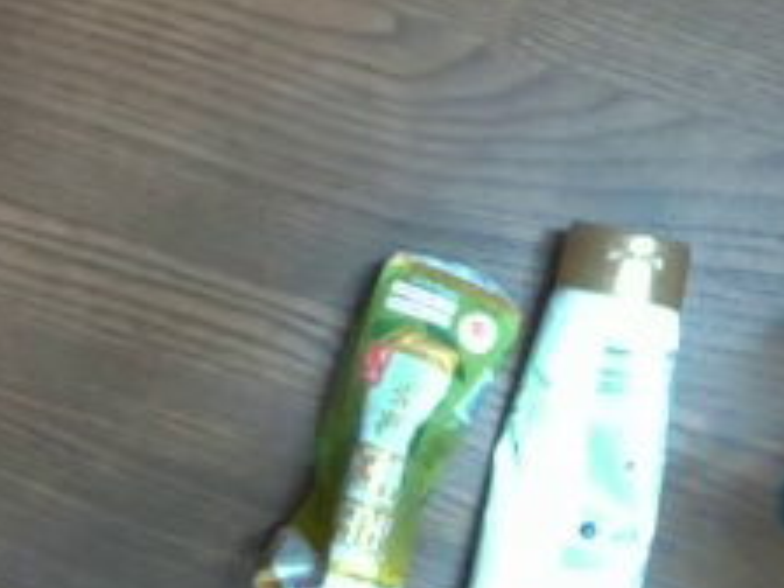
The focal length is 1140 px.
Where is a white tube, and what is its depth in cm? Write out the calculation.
Position in the image: (572, 505)
Edges: (492, 493), (652, 531)
Size in the image = sqrt((652 - 492)**2 + (531 - 493)**2) = 164 px
Actual size ~ 5.9 cm
Depth = focal length * actual size / size in the image = 1140 * 5.9 / 164 = 41.0 cm
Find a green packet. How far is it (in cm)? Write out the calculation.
Position in the image: (439, 323)
Edges: (319, 426), (438, 477)
Size in the image = sqrt((438 - 319)**2 + (477 - 426)**2) = 129 px
Actual size ~ 4.7 cm
Depth = focal length * actual size / size in the image = 1140 * 4.7 / 129 = 41.5 cm
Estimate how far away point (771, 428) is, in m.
0.454
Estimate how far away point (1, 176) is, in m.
0.440
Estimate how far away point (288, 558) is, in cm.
37.9
